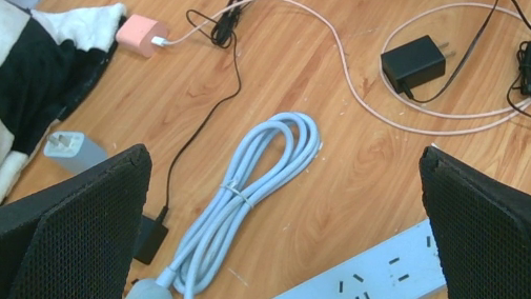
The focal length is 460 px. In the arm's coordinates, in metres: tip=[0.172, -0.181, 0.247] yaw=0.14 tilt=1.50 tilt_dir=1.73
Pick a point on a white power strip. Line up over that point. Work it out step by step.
White power strip: pixel (355, 294)
Where the gripper would land: (363, 291)
Error right in the image ≈ -0.005 m
Error up in the image ≈ -0.001 m
Image right, in the arm's axes = (cos(yaw), sin(yaw)) = (cos(0.14), sin(0.14)) = (0.990, 0.140)
Image up, in the arm's axes = (-sin(yaw), cos(yaw)) = (-0.140, 0.990)
Move = error right · image right + error up · image up = -0.005 · (0.990, 0.140) + (-0.001) · (-0.140, 0.990) = (-0.005, -0.002) m
New position = tip + move = (0.172, -0.181) + (-0.005, -0.002) = (0.167, -0.183) m
Length of the move = √((-0.005)² + (-0.002)²) = 0.005 m
Lined up before moving (within 0.02 m)? 0.005 < 0.02, so yes
